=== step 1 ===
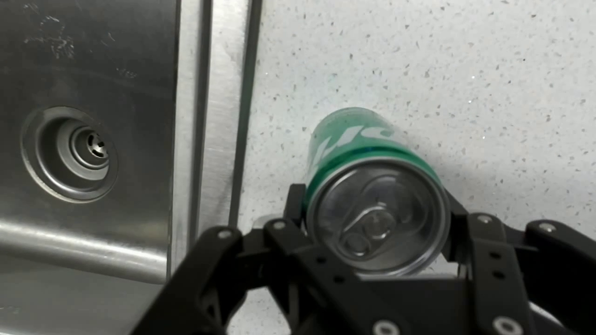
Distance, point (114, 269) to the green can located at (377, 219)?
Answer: ~15 in
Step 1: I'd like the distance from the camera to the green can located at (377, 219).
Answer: ~6 in
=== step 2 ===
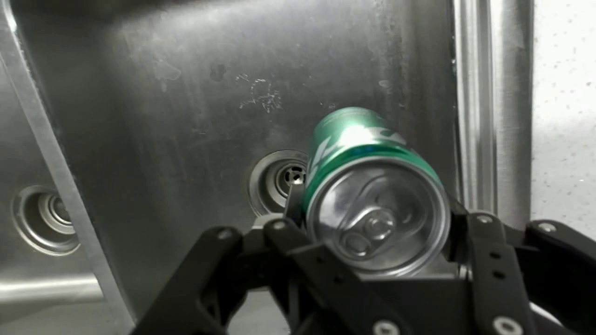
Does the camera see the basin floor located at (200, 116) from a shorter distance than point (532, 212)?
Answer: no
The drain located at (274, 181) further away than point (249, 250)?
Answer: yes
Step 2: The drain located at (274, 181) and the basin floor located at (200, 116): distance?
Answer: ~5 in
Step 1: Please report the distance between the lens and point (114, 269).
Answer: ~16 in
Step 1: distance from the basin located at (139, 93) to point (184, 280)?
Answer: ~12 in
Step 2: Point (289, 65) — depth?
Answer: ~15 in
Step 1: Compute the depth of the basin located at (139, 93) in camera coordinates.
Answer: ~14 in
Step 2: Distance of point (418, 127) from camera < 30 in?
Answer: yes
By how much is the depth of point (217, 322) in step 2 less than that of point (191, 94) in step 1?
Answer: 5 in
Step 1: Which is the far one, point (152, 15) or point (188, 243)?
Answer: point (152, 15)
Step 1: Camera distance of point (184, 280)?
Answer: ~4 in
